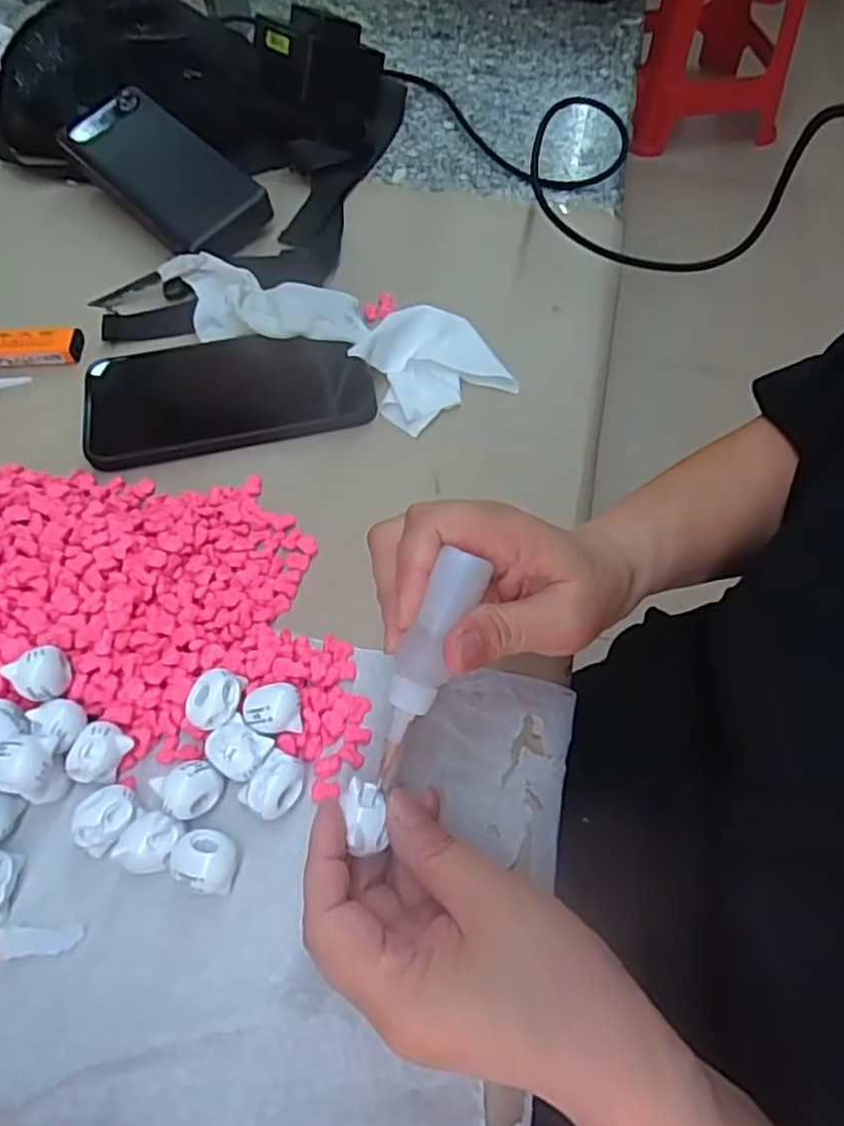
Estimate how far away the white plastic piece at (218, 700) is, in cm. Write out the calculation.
Opposite edges: (214, 669), (214, 730)
True size ≈ 2.7 cm
Apparent size = 730 - 669 = 61 px
Focal length ≈ 700 px
Depth = focal length * true size / apparent size = 700 * 2.7 / 61 = 31.0 cm
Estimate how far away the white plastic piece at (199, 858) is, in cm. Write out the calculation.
Opposite edges: (169, 862), (238, 862)
True size ≈ 2.8 cm
Apparent size = 238 - 169 = 69 px
Depth = focal length * true size / apparent size = 700 * 2.8 / 69 = 28.4 cm
